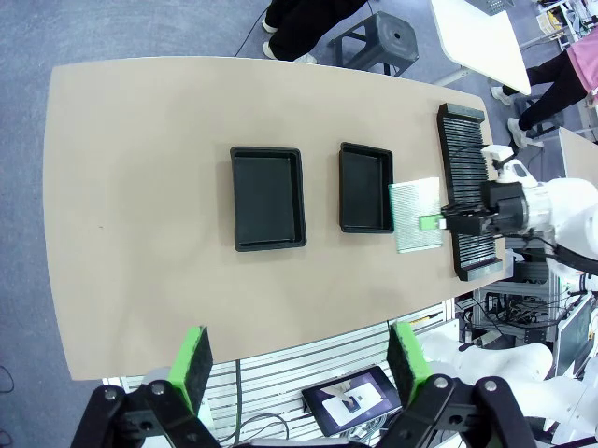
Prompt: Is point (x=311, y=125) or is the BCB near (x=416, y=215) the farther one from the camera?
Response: Point (x=311, y=125).

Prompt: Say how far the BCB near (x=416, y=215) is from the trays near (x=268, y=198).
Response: Approx. 27.8 centimetres.

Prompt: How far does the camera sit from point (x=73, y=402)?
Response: Approx. 113.5 centimetres.

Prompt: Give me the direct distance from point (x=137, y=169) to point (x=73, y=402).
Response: Approx. 130.7 centimetres.

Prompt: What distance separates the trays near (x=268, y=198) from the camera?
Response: Approx. 64.3 centimetres.

